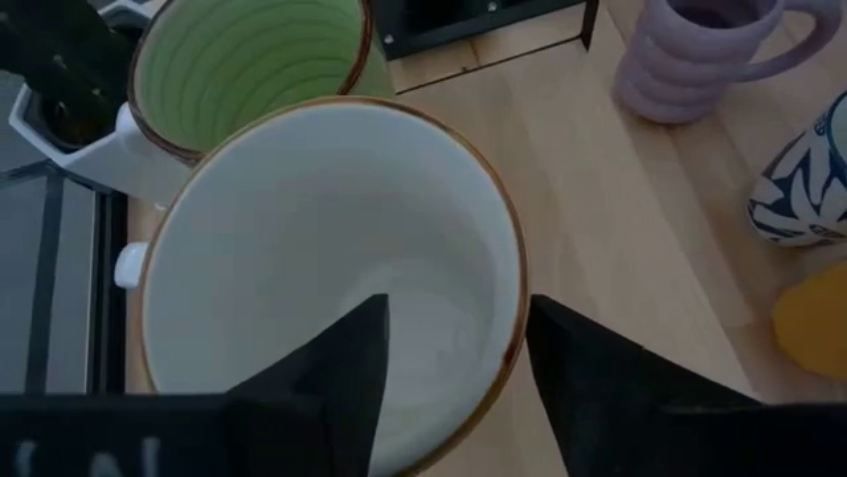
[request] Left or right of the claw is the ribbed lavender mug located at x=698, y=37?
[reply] right
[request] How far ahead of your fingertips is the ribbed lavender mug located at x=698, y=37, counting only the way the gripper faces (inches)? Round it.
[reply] 9 in
